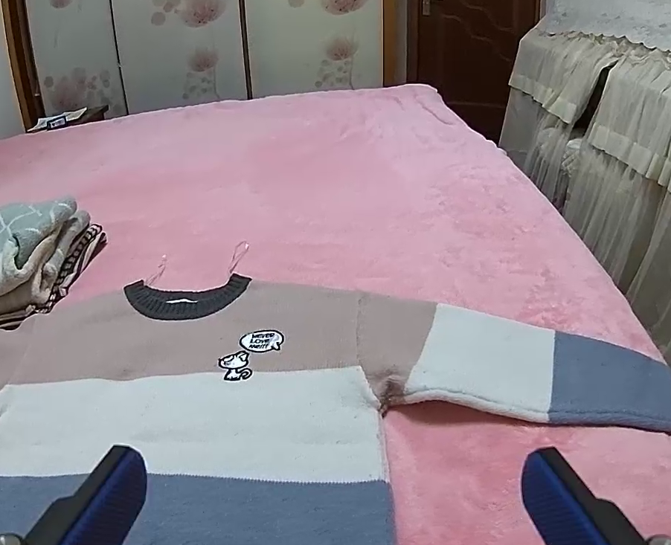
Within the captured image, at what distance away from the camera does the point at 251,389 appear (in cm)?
44.6

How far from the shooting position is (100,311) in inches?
21.93

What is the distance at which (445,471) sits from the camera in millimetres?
367

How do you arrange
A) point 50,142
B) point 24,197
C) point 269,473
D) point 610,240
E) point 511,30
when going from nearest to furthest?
point 269,473, point 24,197, point 610,240, point 50,142, point 511,30

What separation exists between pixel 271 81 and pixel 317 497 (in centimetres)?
226.8

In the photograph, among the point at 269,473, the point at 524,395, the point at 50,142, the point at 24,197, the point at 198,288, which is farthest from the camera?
the point at 50,142

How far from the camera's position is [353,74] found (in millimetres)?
2236

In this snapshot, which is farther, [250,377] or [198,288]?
[198,288]

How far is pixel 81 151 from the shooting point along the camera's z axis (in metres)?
1.328

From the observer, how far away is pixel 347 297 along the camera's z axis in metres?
0.559

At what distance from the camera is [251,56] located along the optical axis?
7.084 ft

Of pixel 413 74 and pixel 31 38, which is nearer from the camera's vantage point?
pixel 31 38

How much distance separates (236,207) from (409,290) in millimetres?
389

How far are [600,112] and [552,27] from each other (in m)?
0.705

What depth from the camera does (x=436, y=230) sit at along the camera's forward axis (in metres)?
0.697

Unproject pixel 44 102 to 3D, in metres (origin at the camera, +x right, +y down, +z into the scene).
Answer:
(-1.738, -1.075, 2.204)

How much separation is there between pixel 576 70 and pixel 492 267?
120.3 cm

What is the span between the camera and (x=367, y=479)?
1.168ft

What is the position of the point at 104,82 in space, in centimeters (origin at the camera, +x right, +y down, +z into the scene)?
(-128.6, -110.0, 217.6)

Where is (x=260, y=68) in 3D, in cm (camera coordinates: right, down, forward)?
(-38.6, -107.6, 220.2)

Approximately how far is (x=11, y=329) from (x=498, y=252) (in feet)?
2.424

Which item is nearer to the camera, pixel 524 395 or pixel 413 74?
pixel 524 395

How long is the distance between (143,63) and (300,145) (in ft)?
5.366
